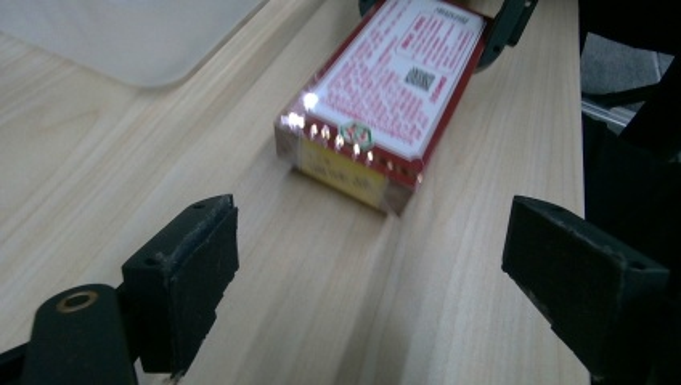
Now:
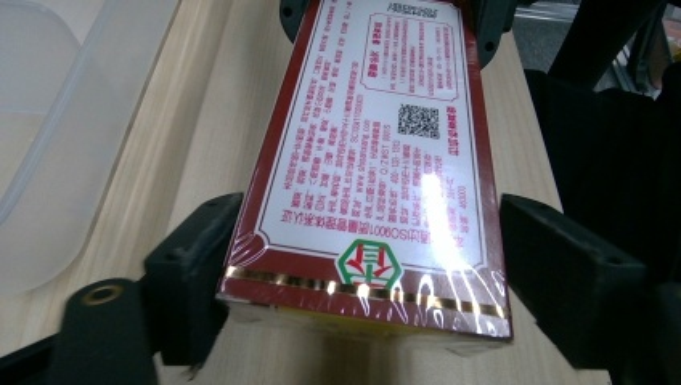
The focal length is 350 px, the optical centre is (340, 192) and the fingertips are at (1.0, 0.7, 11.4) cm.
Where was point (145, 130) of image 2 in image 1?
[255, 27]
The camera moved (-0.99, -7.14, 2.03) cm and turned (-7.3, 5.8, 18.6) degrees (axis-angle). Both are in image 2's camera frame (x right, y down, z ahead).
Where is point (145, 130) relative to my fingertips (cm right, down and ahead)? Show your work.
Match in image 1: (255, 27)
Lens distortion: small
Corrected for the turn = (255, 27) rotated by (7.3, -5.8, -18.6) degrees = (148, 8)
Disparity in y = 8 − 130 = -122 px
Pixels from centre = 8 − 192 = -184 px
Depth = (focal length × move down − pixels from centre × move ahead) ÷ disparity = (350 × (-7.14) − (-184) × 2.03) ÷ (-122) = (-2499 − (-373.52)) ÷ (-122) = -2125.48 ÷ (-122) = 17.4 cm
Right of the camera = (x − centre x) × depth ÷ focal length = (145 − 340) × 17.4 ÷ 350 = -9.7 cm
Down from the camera = (y − centre y) × depth ÷ focal length = (130 − 192) × 17.4 ÷ 350 = -3.1 cm
Offset = (right, down, depth) − fingertips = (-9.7, -3.1, 17.4) − (1.0, 0.7, 11.4) = (-10.7, -3.8, 6.0) cm
Between the fingers? no
